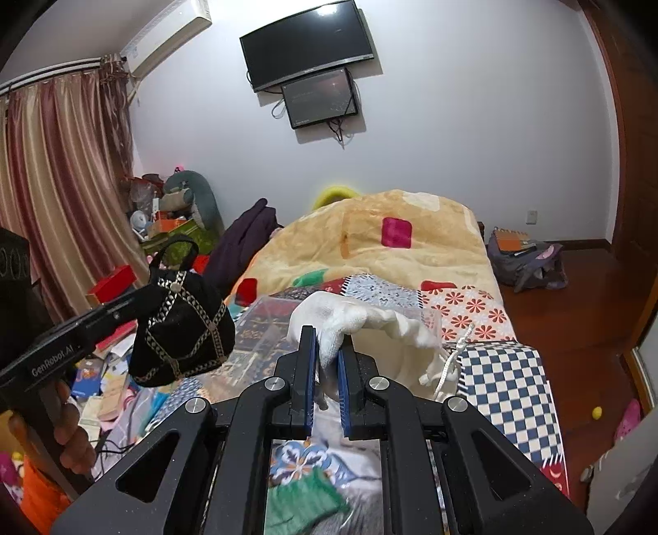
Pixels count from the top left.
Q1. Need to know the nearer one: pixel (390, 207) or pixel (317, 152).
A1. Pixel (390, 207).

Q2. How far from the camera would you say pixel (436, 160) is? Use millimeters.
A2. Roughly 1244 mm.

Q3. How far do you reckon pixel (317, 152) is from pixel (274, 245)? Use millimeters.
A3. Roughly 853 mm.

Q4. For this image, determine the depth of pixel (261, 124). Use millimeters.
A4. Roughly 1378 mm.

